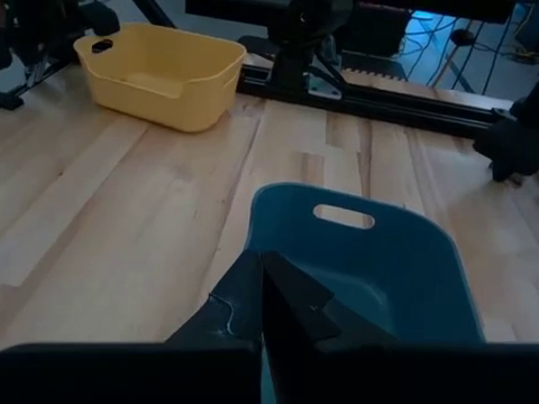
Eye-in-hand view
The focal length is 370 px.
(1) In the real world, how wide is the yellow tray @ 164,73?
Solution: ~0.204 meters
